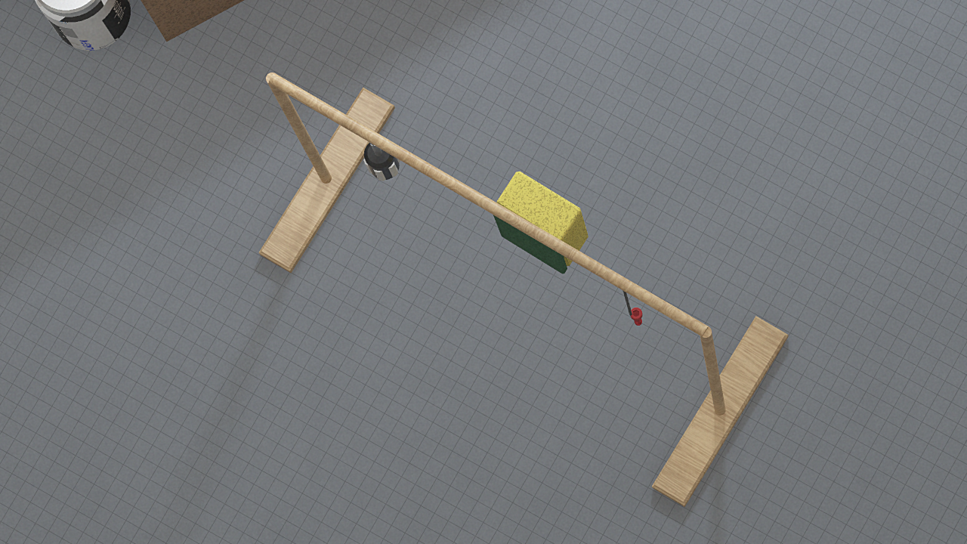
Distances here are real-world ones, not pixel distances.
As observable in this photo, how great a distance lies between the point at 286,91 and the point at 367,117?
1.072ft

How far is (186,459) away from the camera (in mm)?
3326

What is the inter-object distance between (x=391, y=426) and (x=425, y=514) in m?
0.077

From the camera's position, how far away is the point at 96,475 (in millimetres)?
3330

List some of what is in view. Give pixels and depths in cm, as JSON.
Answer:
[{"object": "sponge", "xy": [542, 216], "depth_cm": 301.4}]

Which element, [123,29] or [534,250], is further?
[123,29]

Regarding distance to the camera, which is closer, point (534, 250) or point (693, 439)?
point (534, 250)

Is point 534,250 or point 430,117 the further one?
point 430,117

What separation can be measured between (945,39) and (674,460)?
0.408 m

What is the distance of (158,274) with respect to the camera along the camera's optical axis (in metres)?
3.360

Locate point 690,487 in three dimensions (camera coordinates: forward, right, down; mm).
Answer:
(3272, 164, 170)

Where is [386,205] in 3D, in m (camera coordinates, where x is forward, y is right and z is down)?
(3.355, -0.079, -0.054)

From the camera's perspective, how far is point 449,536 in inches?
129.67

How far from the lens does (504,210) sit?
300.3 centimetres

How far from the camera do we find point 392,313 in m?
3.336

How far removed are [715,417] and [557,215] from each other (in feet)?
1.106

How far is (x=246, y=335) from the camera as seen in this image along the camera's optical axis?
3.343 metres

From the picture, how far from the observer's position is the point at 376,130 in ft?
11.016
